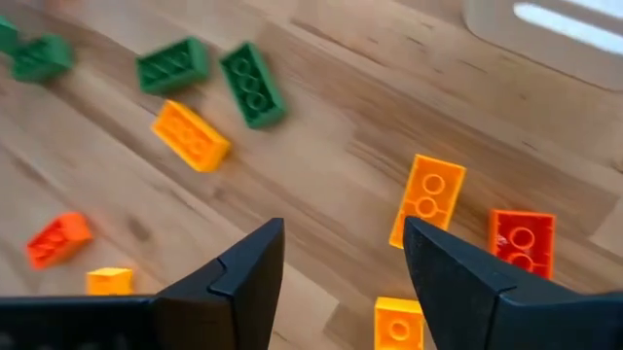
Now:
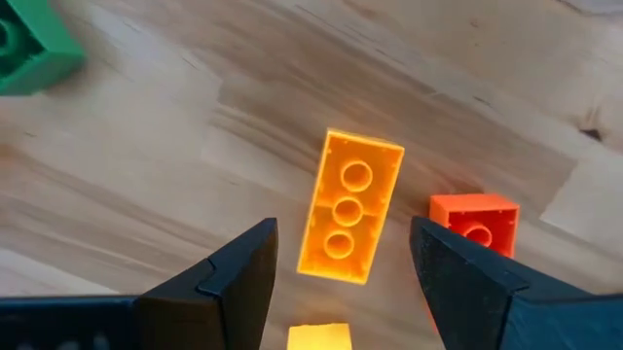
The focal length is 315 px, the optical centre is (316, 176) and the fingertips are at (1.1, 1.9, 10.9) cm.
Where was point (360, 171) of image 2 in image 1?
[436, 181]
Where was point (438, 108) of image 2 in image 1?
[498, 151]
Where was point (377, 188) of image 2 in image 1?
[446, 193]
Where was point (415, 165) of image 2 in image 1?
[480, 188]
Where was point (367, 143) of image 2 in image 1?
[441, 163]
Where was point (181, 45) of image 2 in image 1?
[337, 107]
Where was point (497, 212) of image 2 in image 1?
[537, 218]
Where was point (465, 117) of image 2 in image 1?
[519, 157]
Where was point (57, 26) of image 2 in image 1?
[279, 97]
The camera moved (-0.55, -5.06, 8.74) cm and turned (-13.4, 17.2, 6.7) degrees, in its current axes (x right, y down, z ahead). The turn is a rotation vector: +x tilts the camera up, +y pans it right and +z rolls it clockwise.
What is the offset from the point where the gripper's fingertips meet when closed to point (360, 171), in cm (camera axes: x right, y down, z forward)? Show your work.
Same point in image 1: (436, 181)
Lens distortion: small
With the camera's turn undone = (436, 181) rotated by (13.4, -17.2, -6.7) degrees = (333, 100)
Disparity in y = 100 - 171 = -71 px
Pixels from centre = 100 - 176 = -76 px
Depth = (focal length * move down - pixels from centre * move ahead) / disparity = (315 * (-5.06) - (-76) * 8.74) / (-71) = (-1593.9 - (-664.24)) / (-71) = -929.66 / (-71) = 13.1 cm
Right of the camera = (x - centre x) * depth / focal length = (360 - 316) * 13.1 / 315 = 1.8 cm
Down from the camera = (y - centre y) * depth / focal length = (171 - 176) * 13.1 / 315 = -0.2 cm
Offset = (right, down, depth) - fingertips = (1.8, -0.2, 13.1) - (1.1, 1.9, 10.9) = (0.7, -2.1, 2.2) cm
Between the fingers? no
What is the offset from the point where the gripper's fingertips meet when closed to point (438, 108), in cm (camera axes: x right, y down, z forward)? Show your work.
Same point in image 1: (498, 151)
Lens distortion: small
With the camera's turn undone = (498, 151) rotated by (13.4, -17.2, -6.7) degrees = (385, 66)
Disparity in x = 385 - 438 = -53 px
Pixels from centre = 385 - 316 = 69 px
Depth = (focal length * move right - pixels from centre * move ahead) / disparity = (315 * (-0.55) - 69 * 8.74) / (-53) = (-173.25 - 603.06) / (-53) = -776.31 / (-53) = 14.6 cm
Right of the camera = (x - centre x) * depth / focal length = (438 - 316) * 14.6 / 315 = 5.7 cm
Down from the camera = (y - centre y) * depth / focal length = (108 - 176) * 14.6 / 315 = -3.2 cm
Offset = (right, down, depth) - fingertips = (5.7, -3.2, 14.6) - (1.1, 1.9, 10.9) = (4.6, -5.1, 3.7) cm
Between the fingers? no
